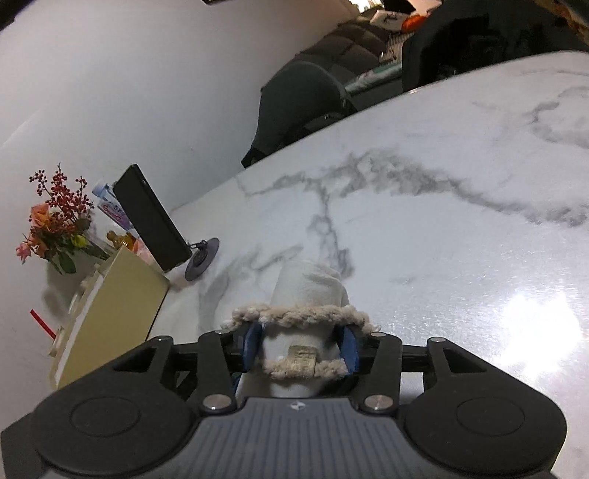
Prompt: What is the distance between the camera and the surface at x=519, y=307? In cm, please. Number only.
Response: 11

Prompt: whether the surface at x=203, y=366 is farther from the viewer than the surface at x=126, y=239
(Y/N)
Response: N

Prompt: What's the depth of the surface at x=115, y=352 in this frame? In cm, please. Number only.
Response: 33

Prompt: please estimate depth for the surface at x=115, y=171
In cm, please. Number only.
Response: 74

Prompt: What distance is the surface at x=158, y=344 from the camera at? In cm, please. Number only.
Response: 8

Prompt: Looking at this photo, what's the depth of the surface at x=341, y=29? In cm, please. Number only.
Response: 197

Prompt: Please determine how far apart the surface at x=115, y=171 and the surface at x=115, y=352 are. In cm, please. Number only.
Response: 65

